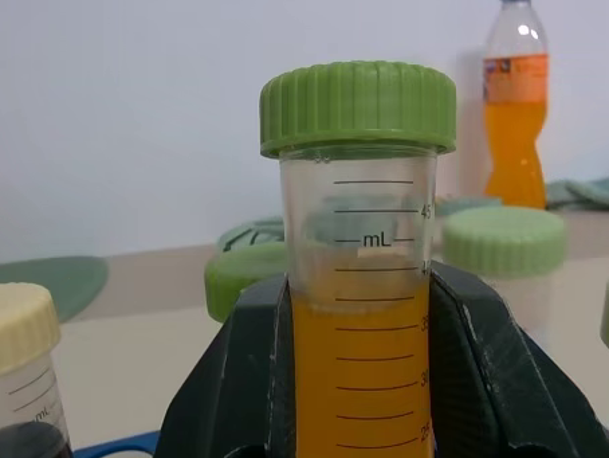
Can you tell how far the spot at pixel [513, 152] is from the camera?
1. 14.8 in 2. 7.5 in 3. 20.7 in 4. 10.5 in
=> 3. 20.7 in
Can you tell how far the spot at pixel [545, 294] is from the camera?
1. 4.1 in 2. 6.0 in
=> 2. 6.0 in
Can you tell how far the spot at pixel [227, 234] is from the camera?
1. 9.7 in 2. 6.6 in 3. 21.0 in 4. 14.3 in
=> 3. 21.0 in
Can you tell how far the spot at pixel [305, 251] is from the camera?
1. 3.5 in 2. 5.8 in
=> 1. 3.5 in
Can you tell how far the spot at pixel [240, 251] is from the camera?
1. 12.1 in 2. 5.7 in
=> 2. 5.7 in
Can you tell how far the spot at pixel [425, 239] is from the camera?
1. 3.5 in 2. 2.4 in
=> 1. 3.5 in
